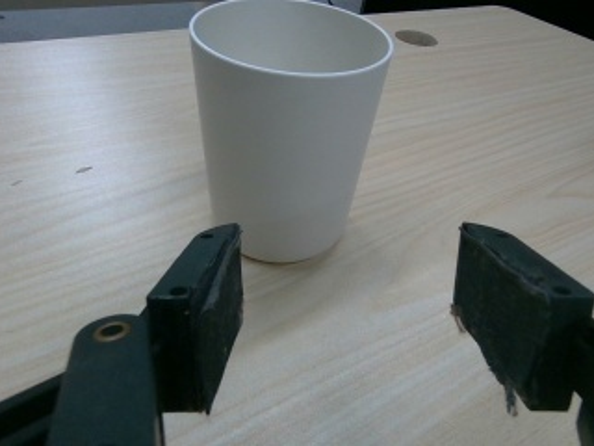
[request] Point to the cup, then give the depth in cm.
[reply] <290, 127>, 14cm
